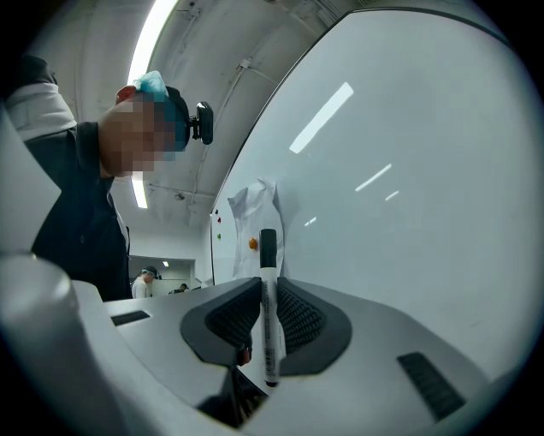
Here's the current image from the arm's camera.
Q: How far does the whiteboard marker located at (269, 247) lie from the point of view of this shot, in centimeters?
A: 11.6 cm
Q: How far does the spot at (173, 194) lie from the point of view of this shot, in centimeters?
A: 231.6 cm
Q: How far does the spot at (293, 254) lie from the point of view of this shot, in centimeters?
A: 21.7 cm
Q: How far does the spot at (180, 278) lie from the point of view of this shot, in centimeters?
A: 361.7 cm
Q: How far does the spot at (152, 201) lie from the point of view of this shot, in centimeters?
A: 229.7 cm
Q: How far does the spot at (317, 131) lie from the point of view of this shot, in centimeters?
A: 19.6 cm
